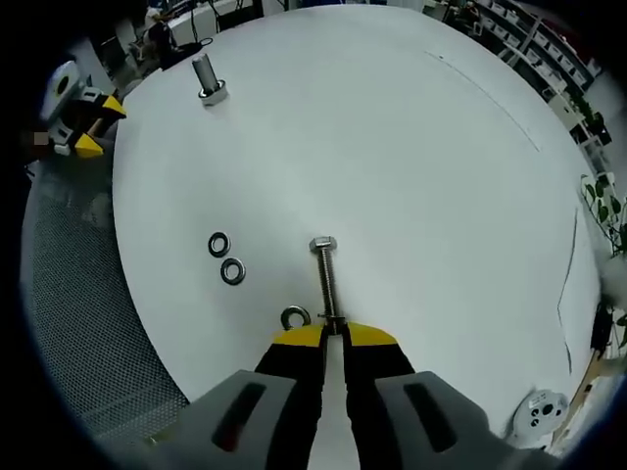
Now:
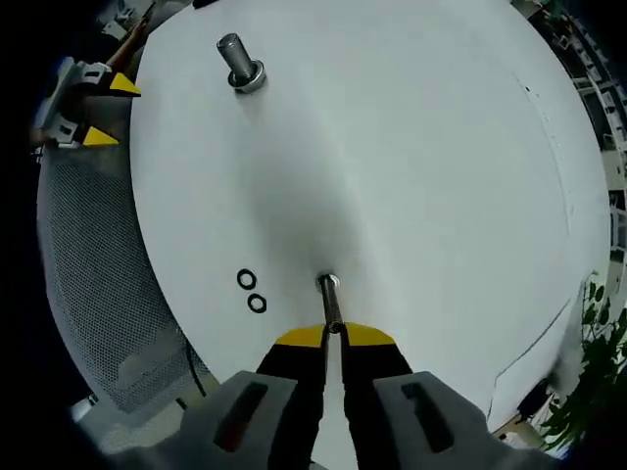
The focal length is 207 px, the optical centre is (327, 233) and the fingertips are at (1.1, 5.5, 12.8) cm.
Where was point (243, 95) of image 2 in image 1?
[210, 107]
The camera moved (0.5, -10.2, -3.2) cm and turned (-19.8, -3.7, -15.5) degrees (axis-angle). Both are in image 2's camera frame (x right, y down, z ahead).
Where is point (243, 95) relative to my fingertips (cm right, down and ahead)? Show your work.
Same point in image 1: (210, 107)
Lens distortion: too large to triangulate
Depth ≈ 15.8 cm
Right of the camera ≈ -8.3 cm
Down from the camera ≈ -13.6 cm
From the fingertips = (right, down, depth) − fingertips = (-8.3, -13.6, 15.8) − (1.1, 5.5, 12.8) = (-9.4, -19.1, 3.0) cm
Between the fingers? no
